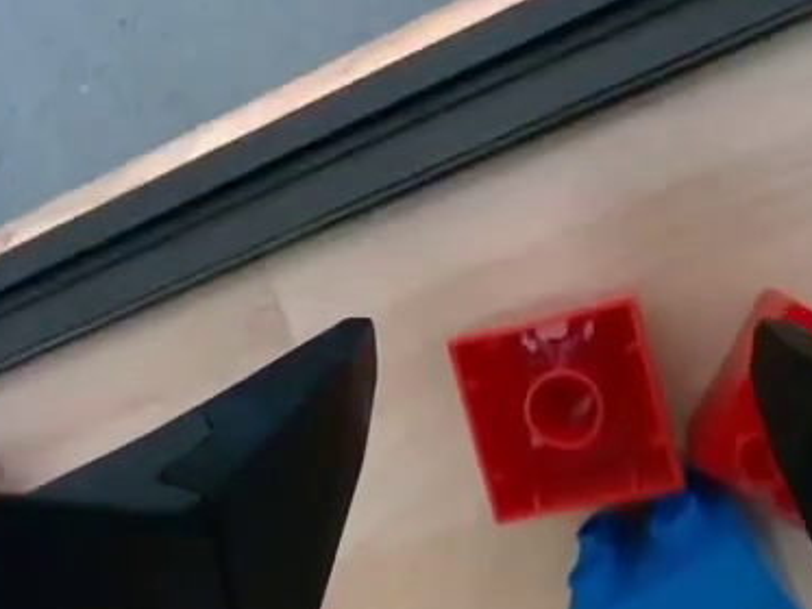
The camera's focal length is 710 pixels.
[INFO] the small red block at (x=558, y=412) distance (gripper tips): 12 mm
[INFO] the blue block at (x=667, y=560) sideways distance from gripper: Right by 16 mm
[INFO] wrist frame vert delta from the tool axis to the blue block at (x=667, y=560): Down by 27 mm
